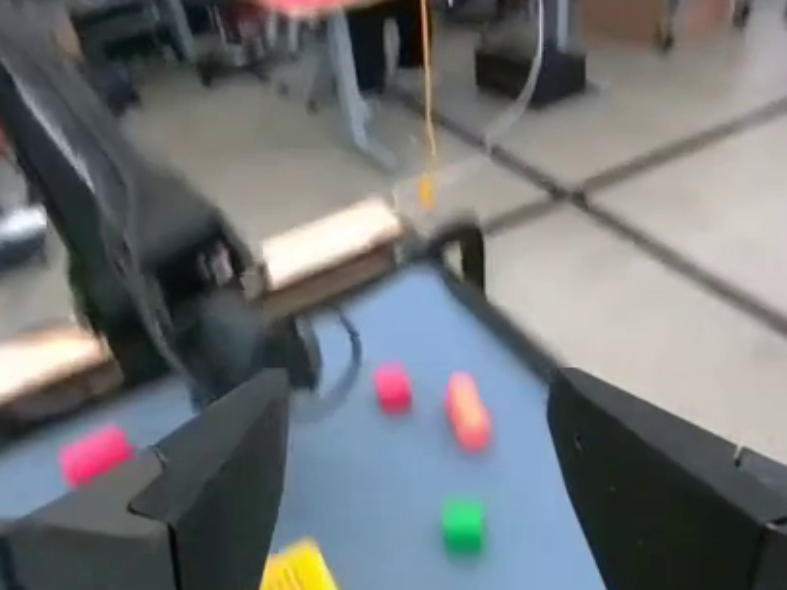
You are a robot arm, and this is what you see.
The green block near (465, 513) is the destination. Which way should the yellow tray near (289, 575) be pushed: left or right? right
Should the gripper move up or down in the image if it needs to get closer to the green block near (465, 513)? down
